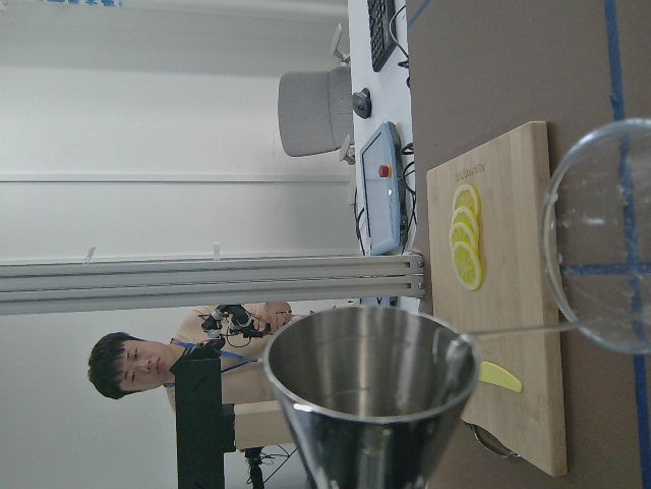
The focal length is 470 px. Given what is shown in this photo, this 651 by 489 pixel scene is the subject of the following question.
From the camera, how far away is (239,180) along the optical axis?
262.8 centimetres

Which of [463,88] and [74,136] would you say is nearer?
[463,88]

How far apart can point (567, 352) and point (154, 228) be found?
238.0 cm

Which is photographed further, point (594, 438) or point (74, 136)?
point (74, 136)

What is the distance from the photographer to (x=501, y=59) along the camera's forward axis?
1.684 feet

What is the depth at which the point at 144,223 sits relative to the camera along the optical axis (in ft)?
8.223

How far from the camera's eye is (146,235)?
8.213 feet

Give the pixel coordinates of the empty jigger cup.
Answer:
[371, 377]

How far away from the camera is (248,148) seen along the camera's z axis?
2662mm

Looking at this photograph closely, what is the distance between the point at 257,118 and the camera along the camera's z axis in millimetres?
2693

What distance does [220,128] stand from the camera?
2.642 meters

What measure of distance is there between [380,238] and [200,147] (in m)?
1.743

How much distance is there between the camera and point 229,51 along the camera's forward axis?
2.694 m

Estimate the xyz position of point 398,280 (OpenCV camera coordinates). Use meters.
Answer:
(0.108, 0.050, 0.711)

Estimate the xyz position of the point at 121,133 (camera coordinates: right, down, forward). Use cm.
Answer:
(-109.2, -60.4, 252.6)

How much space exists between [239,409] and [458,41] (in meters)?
1.078

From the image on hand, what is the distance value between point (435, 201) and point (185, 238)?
6.906 ft
